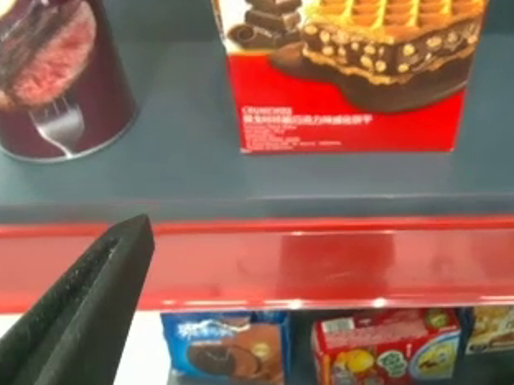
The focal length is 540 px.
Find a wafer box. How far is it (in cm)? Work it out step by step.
Location: (353, 40)
Opposite edges: (229, 60), (473, 60)
Apparent size = 473 - 229 = 244 px
Physical size ≈ 9.6 cm
Depth = focal length · physical size / apparent size = 540 · 9.6 / 244 = 21.2 cm
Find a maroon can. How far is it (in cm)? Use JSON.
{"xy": [15, 17], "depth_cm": 20.1}
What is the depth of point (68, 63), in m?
0.221
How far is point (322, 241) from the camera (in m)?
0.223
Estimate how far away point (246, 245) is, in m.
0.224
